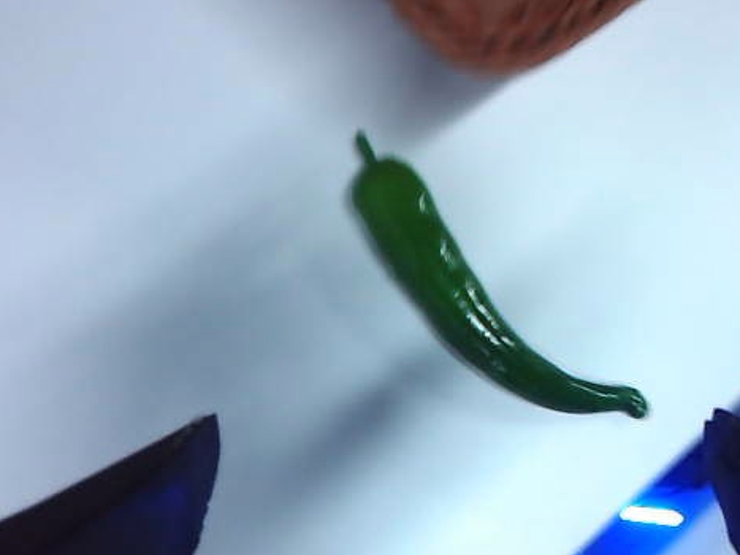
how far to the green chili pepper seen at [469, 297] from the fingertips
Report lengths in cm. No need to be exact.
18 centimetres
